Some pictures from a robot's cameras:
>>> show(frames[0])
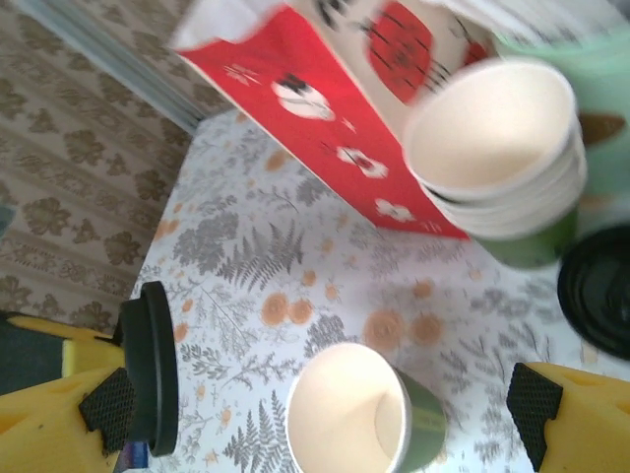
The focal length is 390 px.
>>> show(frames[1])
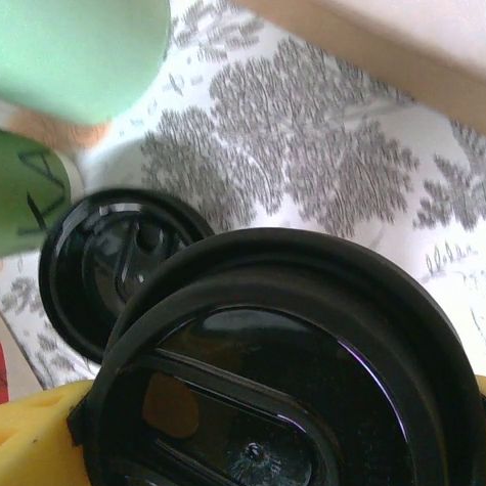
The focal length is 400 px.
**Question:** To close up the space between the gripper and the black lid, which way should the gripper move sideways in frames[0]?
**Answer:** Right.

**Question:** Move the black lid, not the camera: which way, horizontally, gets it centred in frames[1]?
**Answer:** Right.

